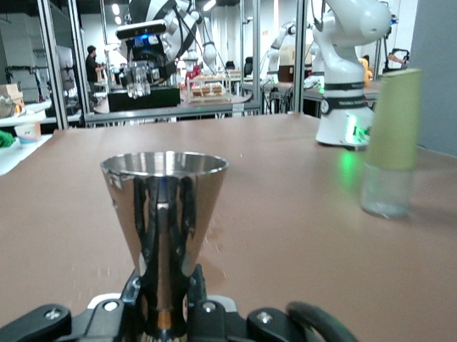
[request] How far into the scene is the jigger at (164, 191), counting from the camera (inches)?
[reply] approximately 4.0 in
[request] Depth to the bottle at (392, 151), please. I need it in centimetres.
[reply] approximately 51.9 cm
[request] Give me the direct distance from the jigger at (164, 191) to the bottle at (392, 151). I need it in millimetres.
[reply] approximately 534 mm
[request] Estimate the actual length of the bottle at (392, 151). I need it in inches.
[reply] approximately 9.3 in
